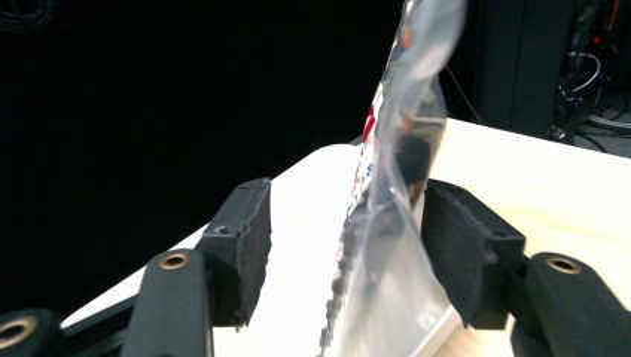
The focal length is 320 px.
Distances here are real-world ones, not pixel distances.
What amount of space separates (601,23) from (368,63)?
3.127 feet

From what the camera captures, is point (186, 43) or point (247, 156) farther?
point (247, 156)

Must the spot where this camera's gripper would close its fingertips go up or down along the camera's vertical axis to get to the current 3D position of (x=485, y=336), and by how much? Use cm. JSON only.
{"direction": "down", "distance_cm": 9.8}

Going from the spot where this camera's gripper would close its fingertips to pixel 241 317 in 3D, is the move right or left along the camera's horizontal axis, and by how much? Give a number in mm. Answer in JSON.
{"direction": "left", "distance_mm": 26}

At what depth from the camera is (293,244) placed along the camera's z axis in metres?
0.284

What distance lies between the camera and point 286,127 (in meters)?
1.005

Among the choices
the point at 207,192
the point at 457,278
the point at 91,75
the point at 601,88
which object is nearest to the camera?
the point at 457,278

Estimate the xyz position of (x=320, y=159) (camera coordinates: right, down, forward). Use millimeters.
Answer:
(5, -16, 277)

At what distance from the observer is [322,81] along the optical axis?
3.378 feet

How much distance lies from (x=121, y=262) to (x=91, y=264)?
0.065 meters

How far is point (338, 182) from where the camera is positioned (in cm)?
28.6

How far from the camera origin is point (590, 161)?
311 millimetres

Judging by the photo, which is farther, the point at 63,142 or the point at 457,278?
the point at 63,142

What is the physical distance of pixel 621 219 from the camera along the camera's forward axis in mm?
254

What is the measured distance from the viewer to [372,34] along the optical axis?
3.581 feet

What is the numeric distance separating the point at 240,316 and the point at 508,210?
0.289 metres

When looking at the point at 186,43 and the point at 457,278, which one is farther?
the point at 186,43

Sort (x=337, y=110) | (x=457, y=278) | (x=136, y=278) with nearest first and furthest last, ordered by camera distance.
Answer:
(x=457, y=278) < (x=136, y=278) < (x=337, y=110)

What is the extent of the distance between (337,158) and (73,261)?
2.644 ft

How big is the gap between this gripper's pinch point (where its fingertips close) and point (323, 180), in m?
0.170

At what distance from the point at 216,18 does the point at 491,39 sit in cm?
87.8

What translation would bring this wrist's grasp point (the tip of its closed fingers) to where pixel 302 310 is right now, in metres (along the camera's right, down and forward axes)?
(-0.019, 0.100, 0.149)

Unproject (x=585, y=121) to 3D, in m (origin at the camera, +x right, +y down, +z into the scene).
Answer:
(1.128, -0.238, 1.338)

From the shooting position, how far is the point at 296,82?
3.209 feet

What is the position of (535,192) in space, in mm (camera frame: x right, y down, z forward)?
(205, 13, 299)

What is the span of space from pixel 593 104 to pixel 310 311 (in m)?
1.581

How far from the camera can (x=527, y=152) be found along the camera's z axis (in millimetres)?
345
